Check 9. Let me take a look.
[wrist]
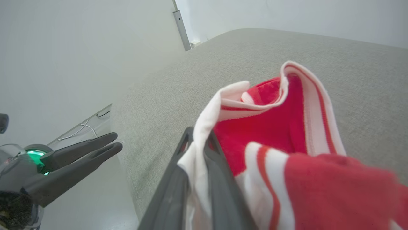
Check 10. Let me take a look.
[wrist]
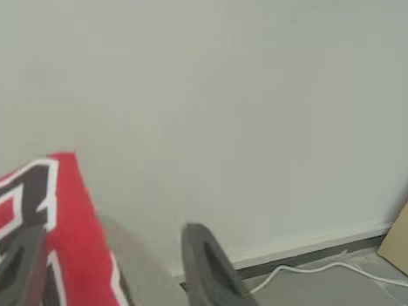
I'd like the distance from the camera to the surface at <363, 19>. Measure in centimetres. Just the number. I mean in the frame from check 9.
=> 36.3
